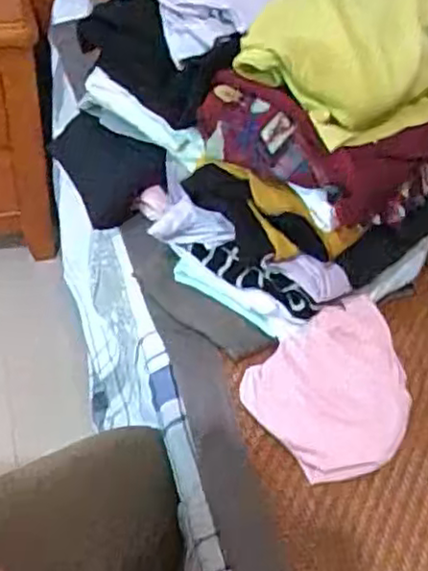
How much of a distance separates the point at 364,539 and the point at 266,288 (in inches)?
8.69

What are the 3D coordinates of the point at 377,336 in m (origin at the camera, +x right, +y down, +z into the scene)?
(0.143, 0.045, 0.581)

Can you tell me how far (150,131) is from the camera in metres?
0.653

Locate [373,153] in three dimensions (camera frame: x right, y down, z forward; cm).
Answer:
(12.6, -10.4, 52.2)

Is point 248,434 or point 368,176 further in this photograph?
point 248,434

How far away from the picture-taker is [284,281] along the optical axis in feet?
1.925

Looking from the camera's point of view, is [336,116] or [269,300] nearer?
[336,116]

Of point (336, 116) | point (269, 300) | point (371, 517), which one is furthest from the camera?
point (269, 300)

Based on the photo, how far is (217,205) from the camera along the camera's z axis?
1.965 ft

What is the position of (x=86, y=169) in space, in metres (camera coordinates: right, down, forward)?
(-0.157, -0.143, 0.831)

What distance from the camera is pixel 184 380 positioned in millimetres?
617

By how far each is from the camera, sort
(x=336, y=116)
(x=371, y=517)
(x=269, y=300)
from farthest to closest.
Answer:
(x=269, y=300) → (x=371, y=517) → (x=336, y=116)

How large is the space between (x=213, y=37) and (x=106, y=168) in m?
0.281

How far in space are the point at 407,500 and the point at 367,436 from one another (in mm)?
64

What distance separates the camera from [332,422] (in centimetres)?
55.8

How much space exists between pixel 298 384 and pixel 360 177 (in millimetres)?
179

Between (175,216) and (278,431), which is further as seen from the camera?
(175,216)

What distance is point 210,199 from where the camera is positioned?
1.965ft

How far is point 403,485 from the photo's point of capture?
1.854 ft

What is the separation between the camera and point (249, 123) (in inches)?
20.89

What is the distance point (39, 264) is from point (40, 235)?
0.068 m

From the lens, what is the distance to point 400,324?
2.187 ft

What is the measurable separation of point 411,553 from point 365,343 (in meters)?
0.168
